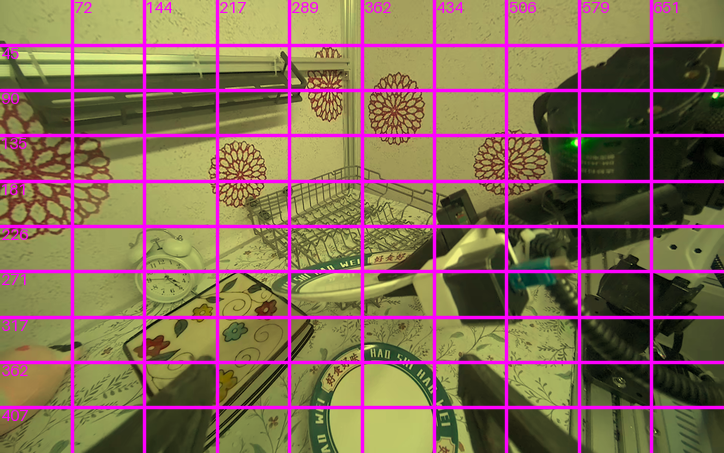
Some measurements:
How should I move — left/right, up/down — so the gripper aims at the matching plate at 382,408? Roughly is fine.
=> Right by 6 centimeters / down by 28 centimeters
